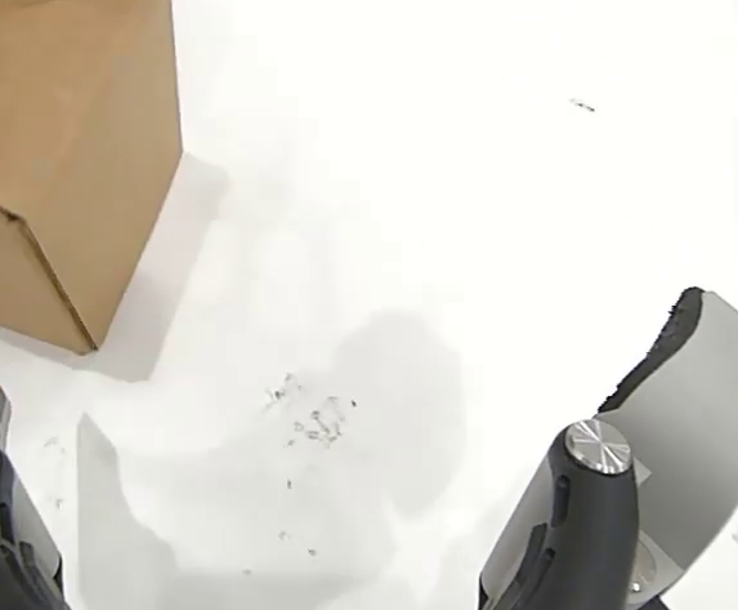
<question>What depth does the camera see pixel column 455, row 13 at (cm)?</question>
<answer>25.6 cm</answer>
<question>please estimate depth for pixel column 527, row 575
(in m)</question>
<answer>0.074 m</answer>
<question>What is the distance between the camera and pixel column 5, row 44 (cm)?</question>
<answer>10.4 cm</answer>
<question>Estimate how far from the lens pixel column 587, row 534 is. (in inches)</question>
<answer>2.9 in</answer>
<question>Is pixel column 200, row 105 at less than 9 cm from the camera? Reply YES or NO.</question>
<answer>NO</answer>
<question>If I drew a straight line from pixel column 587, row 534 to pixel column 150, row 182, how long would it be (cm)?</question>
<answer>15.0 cm</answer>
